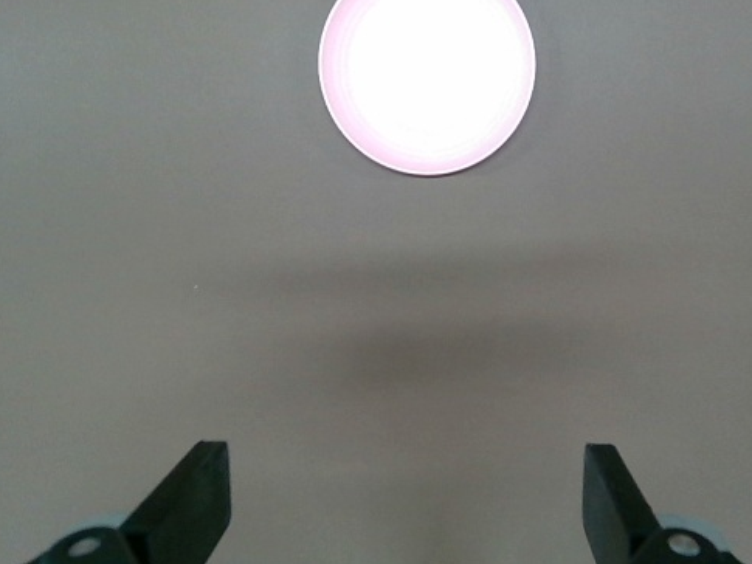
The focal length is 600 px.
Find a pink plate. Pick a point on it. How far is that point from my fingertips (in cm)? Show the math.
Where the fingertips would meet: at (409, 456), depth ≈ 16.4 cm
Pink plate: at (427, 56), depth ≈ 55.8 cm
Forward = object depth - fingertip depth = 55.8 - 16.4 = 39.4 cm
Right of the fingertips ≈ -0.8 cm
Down from the fingertips ≈ -22.3 cm
Straight-line distance = √(forward² + right² + down²) = √(39.4² + (-0.8)² + (-22.3)²) = 45.3 cm
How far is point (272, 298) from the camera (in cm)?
60.4
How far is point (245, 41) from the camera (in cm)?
56.1
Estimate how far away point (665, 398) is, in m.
0.624
